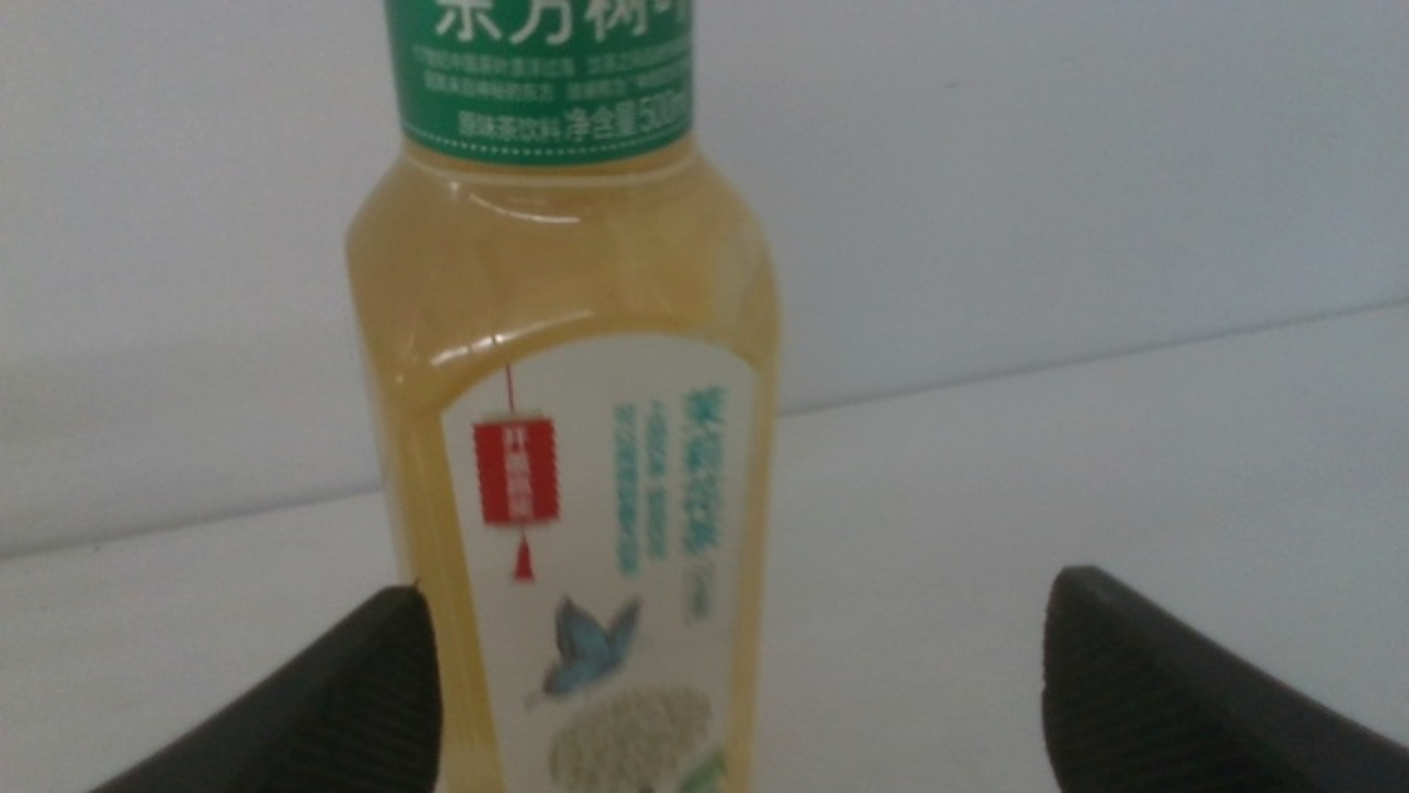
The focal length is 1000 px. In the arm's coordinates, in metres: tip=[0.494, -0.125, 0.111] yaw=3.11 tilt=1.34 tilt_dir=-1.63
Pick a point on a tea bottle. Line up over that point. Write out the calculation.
Tea bottle: at (577, 441)
Where the gripper would land: below the picture
Offset right in the picture ~ -0.022 m
Offset up in the picture ~ 0.032 m
Picture right, in the arm's axes = (cos(yaw), sin(yaw)) = (cos(3.11), sin(3.11)) = (-1.000, 0.032)
Picture up, in the arm's axes = (-sin(yaw), cos(yaw)) = (-0.032, -1.000)
Move = offset right * picture right + offset up * picture up = -0.022 * (-1.000, 0.032) + 0.032 * (-0.032, -1.000) = (0.021, -0.033) m
Target = tip + move = (0.494, -0.125) + (0.021, -0.033) = (0.515, -0.158) m
Length of the move = sqrt(0.021**2 + (-0.033)**2) = 0.039 m
Lined up already (within 0.02 m)? 0.039 >= 0.02, so no
